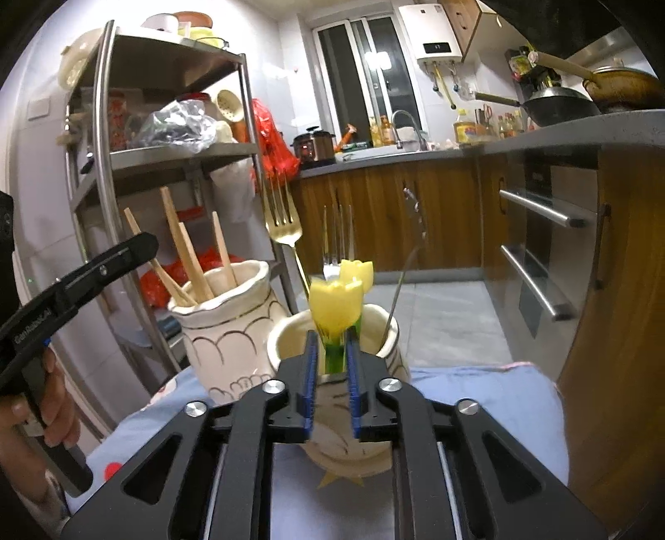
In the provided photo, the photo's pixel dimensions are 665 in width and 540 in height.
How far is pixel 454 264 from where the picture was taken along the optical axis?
1.390m

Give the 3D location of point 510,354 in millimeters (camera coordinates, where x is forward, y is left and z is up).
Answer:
(797, -694, -318)

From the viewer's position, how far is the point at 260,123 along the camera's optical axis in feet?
3.817

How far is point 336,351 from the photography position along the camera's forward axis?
12.0 centimetres

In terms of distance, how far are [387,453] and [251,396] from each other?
131 millimetres

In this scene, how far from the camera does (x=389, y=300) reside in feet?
4.620

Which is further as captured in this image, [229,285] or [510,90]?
[510,90]

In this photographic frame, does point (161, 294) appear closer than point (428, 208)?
Yes

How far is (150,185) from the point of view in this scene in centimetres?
70.2

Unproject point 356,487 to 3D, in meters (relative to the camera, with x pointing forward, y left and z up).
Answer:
(0.142, -0.017, -0.160)

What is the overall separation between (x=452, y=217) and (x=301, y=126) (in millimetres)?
1285

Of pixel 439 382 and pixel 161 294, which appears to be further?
pixel 161 294

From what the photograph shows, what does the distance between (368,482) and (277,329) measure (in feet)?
0.452

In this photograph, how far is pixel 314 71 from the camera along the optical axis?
158.1 cm

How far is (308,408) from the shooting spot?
7.2 cm

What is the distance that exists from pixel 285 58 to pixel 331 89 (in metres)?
0.493

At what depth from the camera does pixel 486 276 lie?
4.106ft
